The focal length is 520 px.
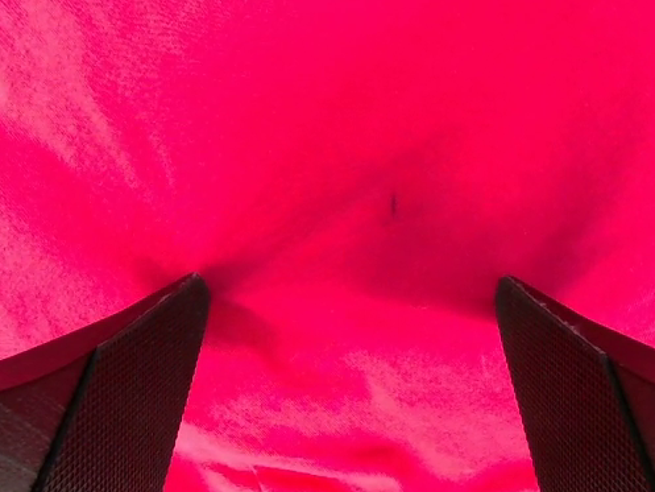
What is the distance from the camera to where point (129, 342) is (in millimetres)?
103

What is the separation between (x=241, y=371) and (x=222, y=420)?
0.82 inches

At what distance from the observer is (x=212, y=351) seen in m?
0.16

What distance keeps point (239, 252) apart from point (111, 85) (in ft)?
0.17

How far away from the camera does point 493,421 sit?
0.17m

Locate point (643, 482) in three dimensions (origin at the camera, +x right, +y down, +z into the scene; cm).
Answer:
(4.5, 3.4, 7.2)

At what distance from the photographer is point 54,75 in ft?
0.40

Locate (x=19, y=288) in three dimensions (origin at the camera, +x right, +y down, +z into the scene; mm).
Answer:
(-88, 12, 153)

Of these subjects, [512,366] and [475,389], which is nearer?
[512,366]

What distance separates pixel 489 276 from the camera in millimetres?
143

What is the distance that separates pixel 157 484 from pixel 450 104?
4.31 inches

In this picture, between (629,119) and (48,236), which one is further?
(48,236)

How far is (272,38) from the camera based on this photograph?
4.53 inches

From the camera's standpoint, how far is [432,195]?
0.433ft

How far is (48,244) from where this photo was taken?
0.15 meters

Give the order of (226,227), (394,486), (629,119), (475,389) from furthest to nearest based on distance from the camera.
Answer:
(394,486), (475,389), (226,227), (629,119)

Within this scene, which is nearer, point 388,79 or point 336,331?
point 388,79

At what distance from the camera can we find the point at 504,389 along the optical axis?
0.528 feet

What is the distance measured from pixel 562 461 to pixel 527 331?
30mm

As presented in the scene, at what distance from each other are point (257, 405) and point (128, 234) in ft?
0.23

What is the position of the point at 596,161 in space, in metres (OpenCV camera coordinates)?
(0.067, -0.021, 0.124)

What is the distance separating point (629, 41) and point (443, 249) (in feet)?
0.22

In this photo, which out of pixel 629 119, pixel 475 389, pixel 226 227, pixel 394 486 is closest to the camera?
pixel 629 119
